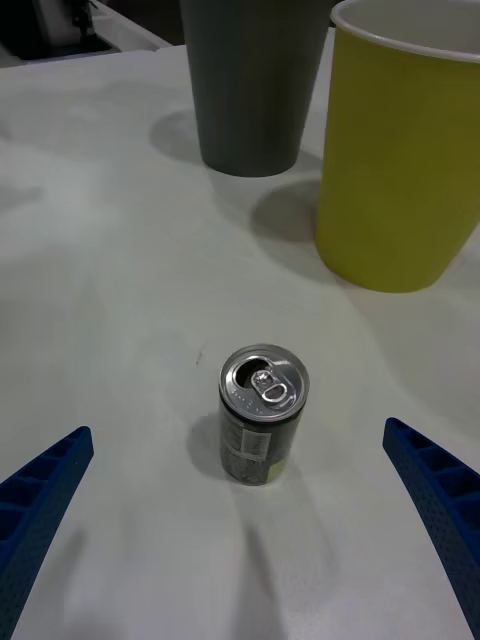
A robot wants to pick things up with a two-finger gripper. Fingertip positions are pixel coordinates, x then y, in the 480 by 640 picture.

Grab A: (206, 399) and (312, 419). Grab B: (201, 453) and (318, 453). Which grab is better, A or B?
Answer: A

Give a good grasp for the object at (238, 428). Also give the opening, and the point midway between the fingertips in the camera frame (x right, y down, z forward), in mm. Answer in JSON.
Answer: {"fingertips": [[202, 394], [318, 417]], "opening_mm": 74, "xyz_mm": [15, 53, 249]}

